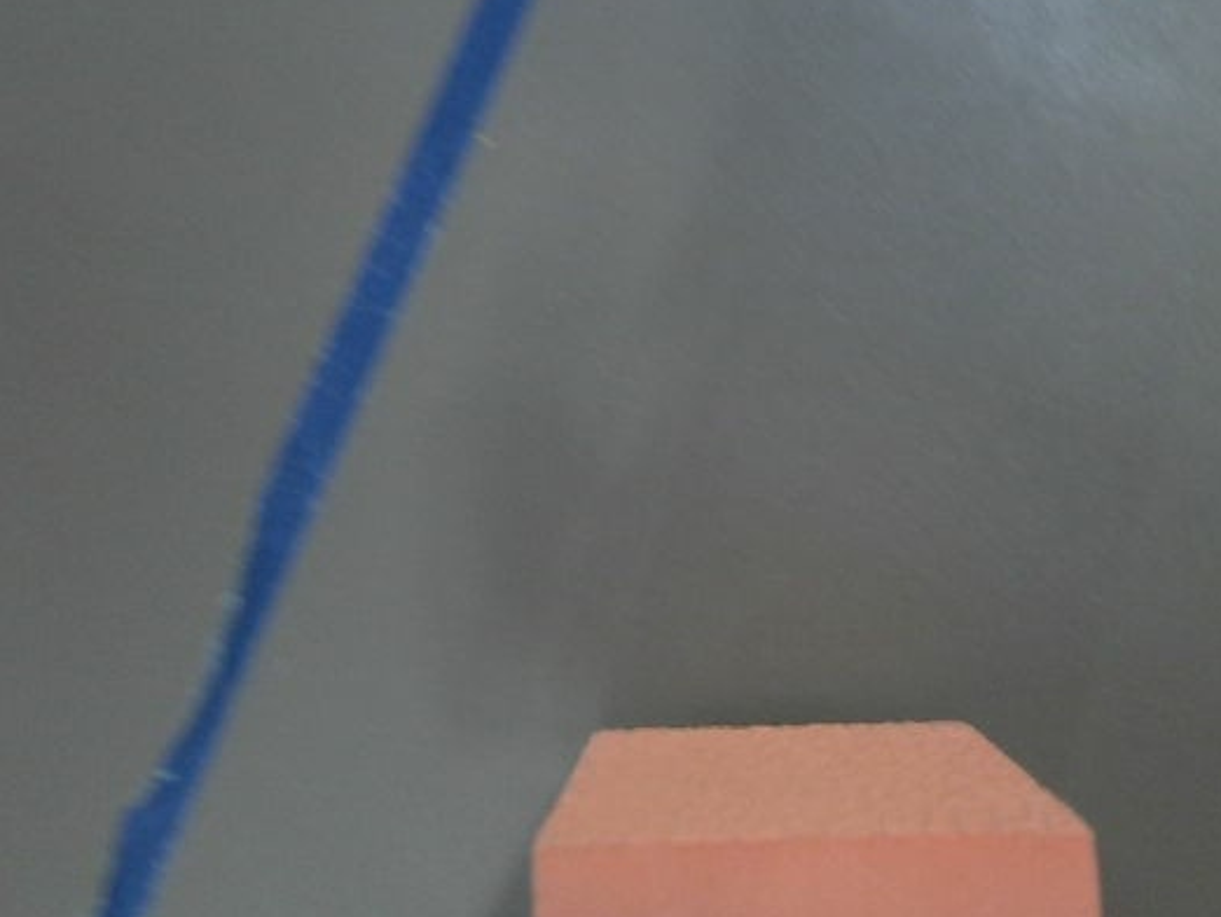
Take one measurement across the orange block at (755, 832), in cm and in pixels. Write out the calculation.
Real span ≈ 6.1 cm
Edges: (541, 832), (1088, 832)
Span in the image = 1088 - 541 = 547 px
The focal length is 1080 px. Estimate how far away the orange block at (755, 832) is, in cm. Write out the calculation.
Distance = focal length · real span / span in the image = 1080 · 6.1 / 547 = 12.0 cm
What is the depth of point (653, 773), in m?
0.147
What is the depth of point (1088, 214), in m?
0.193
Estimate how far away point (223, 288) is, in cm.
19.5
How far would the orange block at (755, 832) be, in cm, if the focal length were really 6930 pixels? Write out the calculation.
Distance = focal length · real span / span in the image = 6930 · 6.1 / 547 = 77.3 cm
